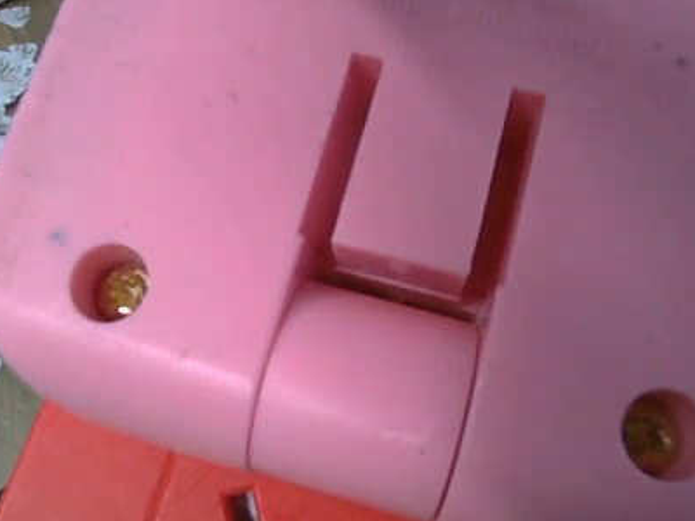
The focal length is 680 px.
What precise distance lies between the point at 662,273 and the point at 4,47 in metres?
0.20

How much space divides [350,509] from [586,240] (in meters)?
0.03

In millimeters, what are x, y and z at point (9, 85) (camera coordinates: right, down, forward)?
(-94, -49, 187)

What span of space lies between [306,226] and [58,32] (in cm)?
2.7

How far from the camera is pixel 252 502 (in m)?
0.06

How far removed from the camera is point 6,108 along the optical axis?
0.18 meters

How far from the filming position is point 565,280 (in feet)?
0.16

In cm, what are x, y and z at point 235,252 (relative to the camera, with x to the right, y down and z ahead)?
(-0.8, -0.1, 4.9)

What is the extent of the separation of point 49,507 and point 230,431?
2.2 centimetres

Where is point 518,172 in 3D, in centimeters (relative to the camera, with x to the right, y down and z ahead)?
(1.3, -0.7, 5.2)

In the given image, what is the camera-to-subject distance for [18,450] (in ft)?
0.48

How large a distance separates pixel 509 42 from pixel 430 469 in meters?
0.03

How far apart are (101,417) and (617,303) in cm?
4.0

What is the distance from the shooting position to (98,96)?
0.175ft

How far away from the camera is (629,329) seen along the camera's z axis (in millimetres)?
47

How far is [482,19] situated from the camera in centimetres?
5.3

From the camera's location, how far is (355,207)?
0.05 metres

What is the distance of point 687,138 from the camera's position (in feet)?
0.16
